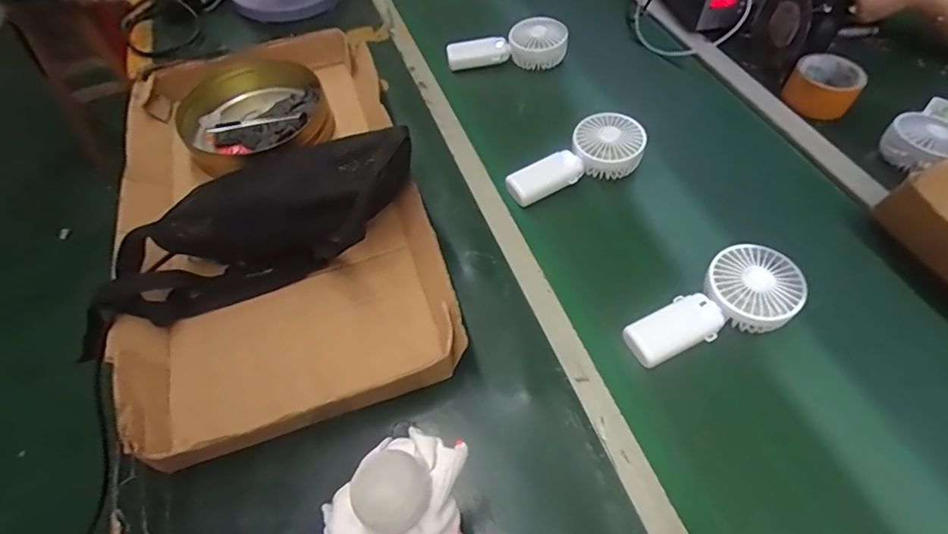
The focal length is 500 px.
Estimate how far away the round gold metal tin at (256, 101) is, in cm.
68.4
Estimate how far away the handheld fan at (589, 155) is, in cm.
63.5
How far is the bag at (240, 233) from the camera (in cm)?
54.2
